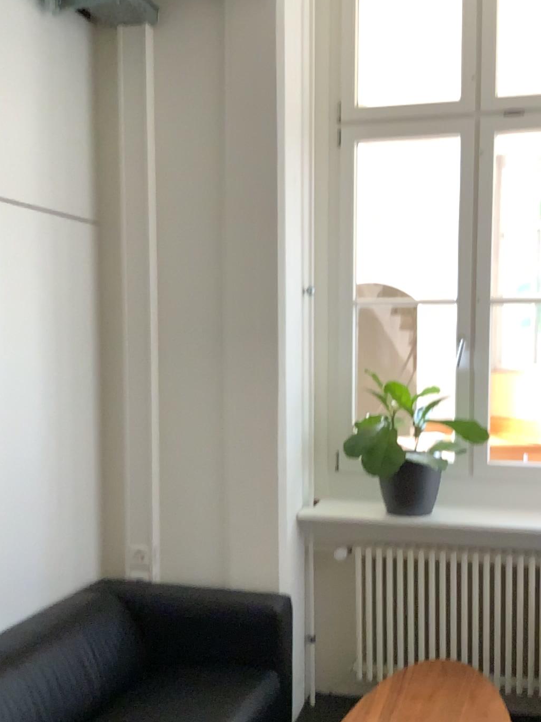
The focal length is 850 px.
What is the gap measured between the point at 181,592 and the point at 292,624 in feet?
2.59

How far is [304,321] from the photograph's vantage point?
394 centimetres

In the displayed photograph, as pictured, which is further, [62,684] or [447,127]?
[447,127]

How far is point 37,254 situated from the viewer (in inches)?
127

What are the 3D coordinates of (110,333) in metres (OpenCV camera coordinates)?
(-0.67, -0.11, 3.59)

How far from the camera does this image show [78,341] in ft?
11.6

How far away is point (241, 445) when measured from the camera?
3510 millimetres

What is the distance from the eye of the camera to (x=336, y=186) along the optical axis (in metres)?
3.95

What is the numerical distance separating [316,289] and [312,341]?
0.79 feet

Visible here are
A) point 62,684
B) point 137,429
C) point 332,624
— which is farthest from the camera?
point 332,624

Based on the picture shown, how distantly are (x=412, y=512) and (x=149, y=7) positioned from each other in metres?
2.32

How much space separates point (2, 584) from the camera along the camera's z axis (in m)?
3.00

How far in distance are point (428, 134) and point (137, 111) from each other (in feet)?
4.18

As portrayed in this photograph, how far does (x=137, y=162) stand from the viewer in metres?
3.55

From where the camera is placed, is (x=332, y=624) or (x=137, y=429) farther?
(x=332, y=624)

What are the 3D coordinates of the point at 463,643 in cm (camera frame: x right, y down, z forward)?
(84, 122, 362)

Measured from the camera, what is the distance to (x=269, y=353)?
11.3 ft

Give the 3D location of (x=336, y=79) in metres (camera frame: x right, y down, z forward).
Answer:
(0.30, -1.28, 3.90)

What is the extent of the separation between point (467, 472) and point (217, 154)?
5.70 ft

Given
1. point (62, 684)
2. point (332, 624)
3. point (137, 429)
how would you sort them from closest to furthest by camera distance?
point (62, 684)
point (137, 429)
point (332, 624)

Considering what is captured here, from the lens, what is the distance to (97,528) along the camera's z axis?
361 cm

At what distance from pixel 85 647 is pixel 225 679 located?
21.3 inches
